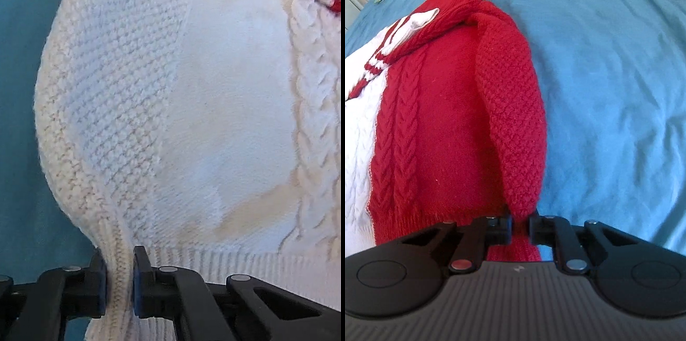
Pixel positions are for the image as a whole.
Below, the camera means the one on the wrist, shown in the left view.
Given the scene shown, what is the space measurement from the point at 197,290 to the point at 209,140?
0.121m

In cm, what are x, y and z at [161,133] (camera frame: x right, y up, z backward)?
(-0.4, 2.0, -18.3)

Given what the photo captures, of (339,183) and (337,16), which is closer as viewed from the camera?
(339,183)

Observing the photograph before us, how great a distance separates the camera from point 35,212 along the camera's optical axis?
0.150 metres

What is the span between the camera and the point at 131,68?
6.99 inches

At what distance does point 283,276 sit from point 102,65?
0.171 m

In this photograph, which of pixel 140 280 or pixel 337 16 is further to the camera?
pixel 337 16

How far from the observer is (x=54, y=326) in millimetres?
66

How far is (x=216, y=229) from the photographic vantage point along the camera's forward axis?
189 millimetres

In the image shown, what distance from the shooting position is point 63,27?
15.5cm

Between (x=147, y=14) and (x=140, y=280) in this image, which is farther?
(x=147, y=14)

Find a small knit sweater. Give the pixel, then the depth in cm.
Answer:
[214, 103], 20.7 cm

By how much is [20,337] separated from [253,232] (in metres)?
0.163

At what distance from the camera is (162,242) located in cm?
17.0

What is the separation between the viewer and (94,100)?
156 millimetres

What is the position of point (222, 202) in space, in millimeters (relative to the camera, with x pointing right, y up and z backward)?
(31, -19, -194)

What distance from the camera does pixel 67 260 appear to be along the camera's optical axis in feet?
0.498

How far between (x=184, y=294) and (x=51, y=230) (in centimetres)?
9.0
